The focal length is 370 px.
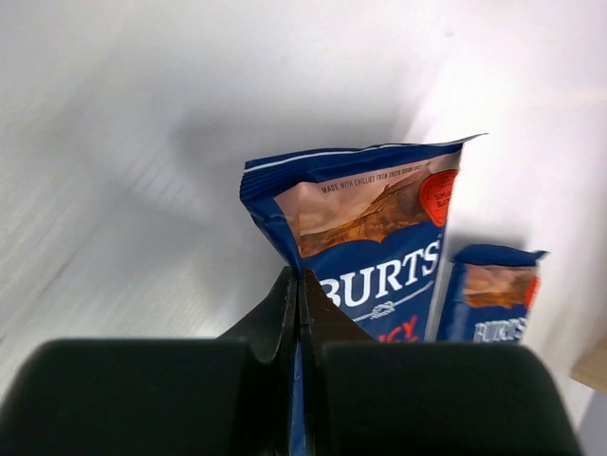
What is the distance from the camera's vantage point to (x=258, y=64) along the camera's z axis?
0.499ft

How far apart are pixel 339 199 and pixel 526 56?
0.764 ft

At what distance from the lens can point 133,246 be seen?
0.138m

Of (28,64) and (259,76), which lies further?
(259,76)

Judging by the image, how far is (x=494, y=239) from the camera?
0.304 meters

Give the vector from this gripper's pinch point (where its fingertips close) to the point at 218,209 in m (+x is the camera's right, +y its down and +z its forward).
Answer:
(-0.034, -0.029, 0.006)

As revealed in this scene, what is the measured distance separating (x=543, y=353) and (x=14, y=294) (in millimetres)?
514

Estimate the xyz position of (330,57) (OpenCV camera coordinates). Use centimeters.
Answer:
(1.2, -8.1, 17.2)

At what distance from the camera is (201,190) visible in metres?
0.149

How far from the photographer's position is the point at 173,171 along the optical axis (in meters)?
0.141

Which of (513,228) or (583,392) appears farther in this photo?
(583,392)

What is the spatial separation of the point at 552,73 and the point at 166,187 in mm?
328

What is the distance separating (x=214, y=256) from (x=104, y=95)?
0.237 ft

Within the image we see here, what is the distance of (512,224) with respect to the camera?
318 mm

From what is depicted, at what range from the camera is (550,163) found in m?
0.339

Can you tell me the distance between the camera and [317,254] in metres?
0.149

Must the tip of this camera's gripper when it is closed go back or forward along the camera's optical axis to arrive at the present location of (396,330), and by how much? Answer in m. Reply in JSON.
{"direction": "forward", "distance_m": 0.038}

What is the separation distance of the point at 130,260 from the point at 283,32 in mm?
112

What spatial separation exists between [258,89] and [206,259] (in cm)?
7.5

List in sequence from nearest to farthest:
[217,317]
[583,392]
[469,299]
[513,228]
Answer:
[217,317], [469,299], [513,228], [583,392]

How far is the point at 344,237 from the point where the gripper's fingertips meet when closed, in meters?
0.026

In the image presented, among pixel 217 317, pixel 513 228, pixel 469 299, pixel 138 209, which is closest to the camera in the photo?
pixel 138 209

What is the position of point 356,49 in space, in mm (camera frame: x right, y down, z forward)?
(25, -89, 180)

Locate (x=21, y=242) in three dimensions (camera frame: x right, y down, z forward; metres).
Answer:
(-0.091, 0.004, 0.118)

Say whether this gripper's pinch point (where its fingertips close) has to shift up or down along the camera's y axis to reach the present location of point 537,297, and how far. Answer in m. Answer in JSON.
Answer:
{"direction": "down", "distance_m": 0.051}

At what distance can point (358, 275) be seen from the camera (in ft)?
0.529

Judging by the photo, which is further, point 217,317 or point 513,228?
point 513,228
